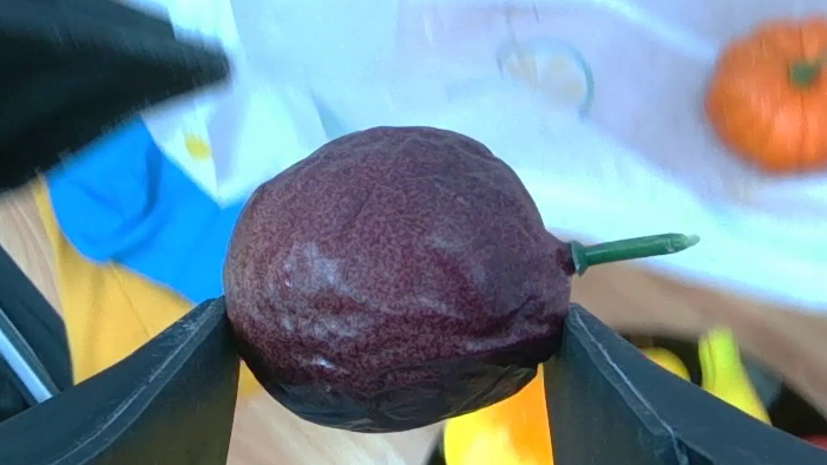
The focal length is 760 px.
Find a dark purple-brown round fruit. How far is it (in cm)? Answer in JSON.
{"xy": [396, 275], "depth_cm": 11.6}
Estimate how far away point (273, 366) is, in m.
0.13
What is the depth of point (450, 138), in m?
0.13
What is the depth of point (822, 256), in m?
0.39
